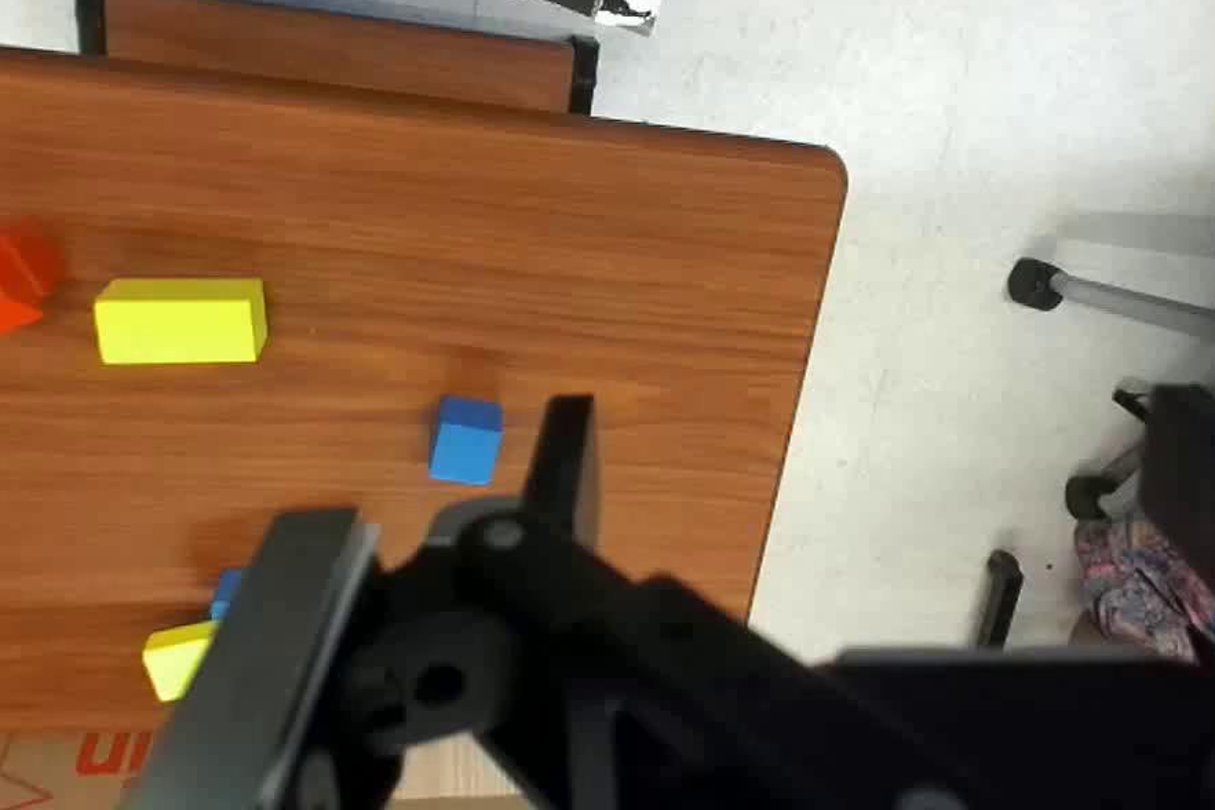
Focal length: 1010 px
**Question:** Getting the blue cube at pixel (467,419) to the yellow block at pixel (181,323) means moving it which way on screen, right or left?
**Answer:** left

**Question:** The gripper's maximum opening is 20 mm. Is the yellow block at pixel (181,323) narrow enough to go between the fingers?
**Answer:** Nope.

